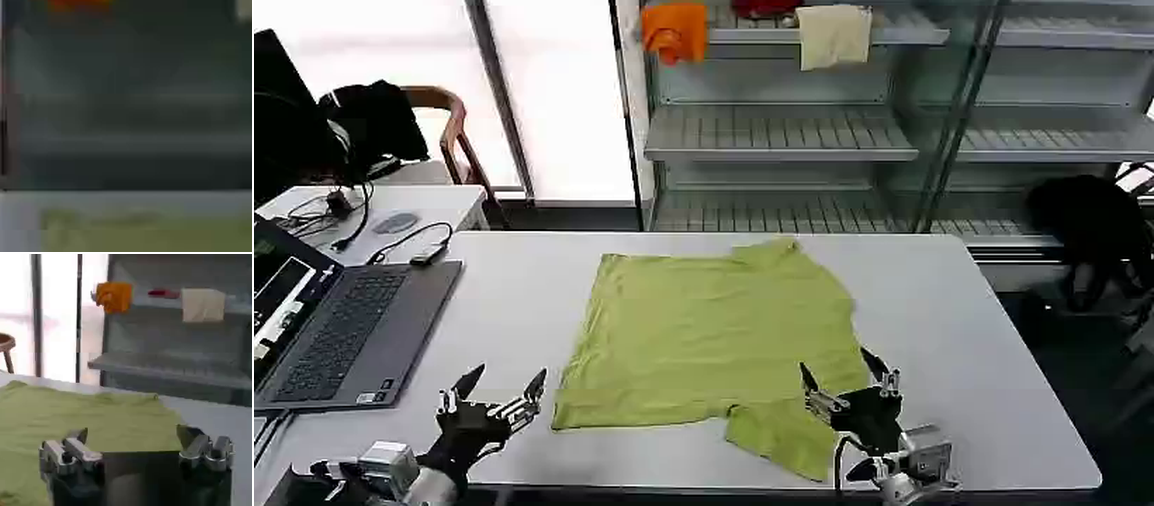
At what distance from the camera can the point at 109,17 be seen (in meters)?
1.60

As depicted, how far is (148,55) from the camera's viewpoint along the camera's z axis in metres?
1.65

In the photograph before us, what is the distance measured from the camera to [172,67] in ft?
5.50

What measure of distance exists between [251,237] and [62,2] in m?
0.74

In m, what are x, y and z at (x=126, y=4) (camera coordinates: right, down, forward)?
(-0.007, -0.333, 1.601)

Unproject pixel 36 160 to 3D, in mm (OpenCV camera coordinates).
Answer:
(-260, 100, 1597)

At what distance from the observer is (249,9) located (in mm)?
1293

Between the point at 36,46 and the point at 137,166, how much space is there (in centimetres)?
45.2

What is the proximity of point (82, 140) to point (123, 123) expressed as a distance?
0.19 m

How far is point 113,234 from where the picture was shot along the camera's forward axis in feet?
1.93

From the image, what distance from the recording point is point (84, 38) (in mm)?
1593

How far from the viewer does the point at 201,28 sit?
167.2 centimetres

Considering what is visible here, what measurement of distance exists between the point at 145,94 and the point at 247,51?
1.034 ft

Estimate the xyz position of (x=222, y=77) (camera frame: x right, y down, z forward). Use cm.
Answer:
(26.6, -13.7, 172.1)

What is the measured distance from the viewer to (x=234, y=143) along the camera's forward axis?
52.57 inches

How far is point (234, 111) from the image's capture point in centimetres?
163.1

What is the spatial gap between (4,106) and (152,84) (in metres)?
0.65
